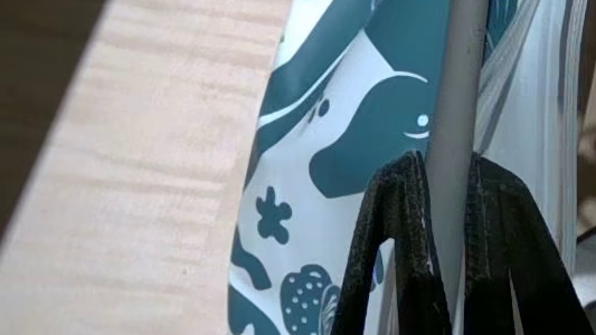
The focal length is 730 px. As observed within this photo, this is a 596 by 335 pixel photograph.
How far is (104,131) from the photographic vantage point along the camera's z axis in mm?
304

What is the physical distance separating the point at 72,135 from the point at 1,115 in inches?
1.28

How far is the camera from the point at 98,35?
32.1 cm

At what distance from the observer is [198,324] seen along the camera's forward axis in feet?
0.888

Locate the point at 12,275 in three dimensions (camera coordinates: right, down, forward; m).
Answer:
(-0.108, 0.042, 0.288)

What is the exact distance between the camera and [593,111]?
1.084 meters

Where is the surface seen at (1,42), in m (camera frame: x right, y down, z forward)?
(-0.125, -0.052, 0.327)

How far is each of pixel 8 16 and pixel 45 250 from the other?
10.9 centimetres

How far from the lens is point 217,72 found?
0.306 m

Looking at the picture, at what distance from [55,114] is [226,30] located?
0.078m

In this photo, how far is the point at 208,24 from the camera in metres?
0.315

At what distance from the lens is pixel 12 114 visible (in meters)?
0.313

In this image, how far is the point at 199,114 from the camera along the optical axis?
0.986 feet

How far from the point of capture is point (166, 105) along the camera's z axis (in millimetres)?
304

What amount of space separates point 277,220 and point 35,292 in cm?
13.3

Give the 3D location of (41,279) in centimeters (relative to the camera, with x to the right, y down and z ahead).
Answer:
(-9.6, 4.3, 28.6)
